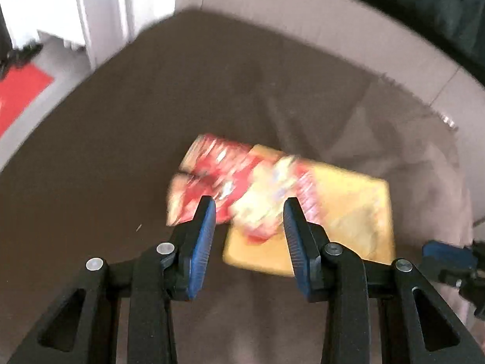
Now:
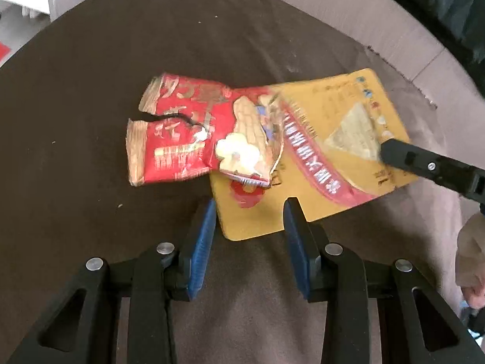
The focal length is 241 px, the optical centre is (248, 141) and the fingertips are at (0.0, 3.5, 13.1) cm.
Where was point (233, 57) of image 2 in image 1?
[244, 110]
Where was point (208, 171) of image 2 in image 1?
[226, 219]
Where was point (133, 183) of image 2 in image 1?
[169, 225]
